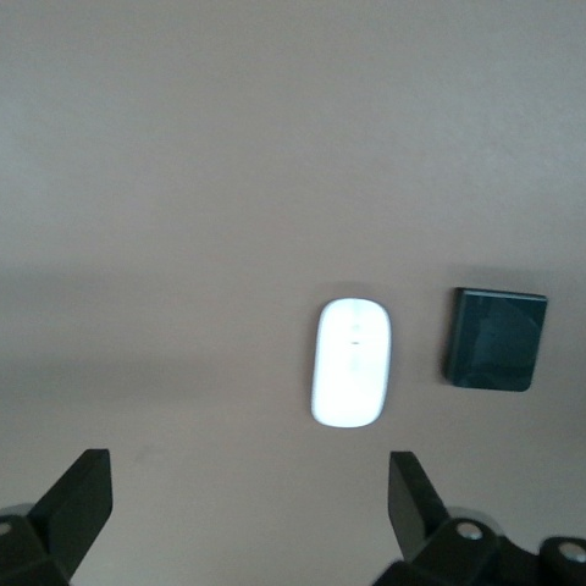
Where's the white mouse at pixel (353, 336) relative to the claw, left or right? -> Hmm, right.
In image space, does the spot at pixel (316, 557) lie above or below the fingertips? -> In the camera image, the spot at pixel (316, 557) is below the fingertips.
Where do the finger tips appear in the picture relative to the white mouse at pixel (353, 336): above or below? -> In the picture, the finger tips are below the white mouse at pixel (353, 336).
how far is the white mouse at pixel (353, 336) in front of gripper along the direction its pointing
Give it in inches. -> About 8.7 in, forward only.
